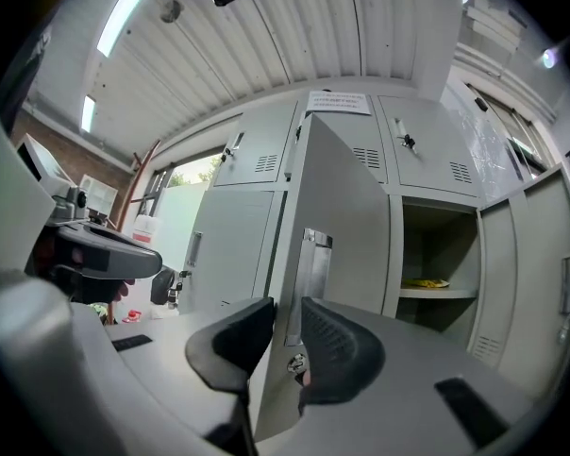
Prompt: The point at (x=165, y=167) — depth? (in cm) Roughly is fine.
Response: 252 cm

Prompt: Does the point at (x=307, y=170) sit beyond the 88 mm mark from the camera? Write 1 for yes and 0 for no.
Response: 1

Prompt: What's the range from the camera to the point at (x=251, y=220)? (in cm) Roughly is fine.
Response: 39 cm

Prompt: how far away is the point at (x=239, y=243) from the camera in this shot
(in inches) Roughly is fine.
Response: 15 in

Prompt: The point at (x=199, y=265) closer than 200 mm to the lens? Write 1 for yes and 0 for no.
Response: 0

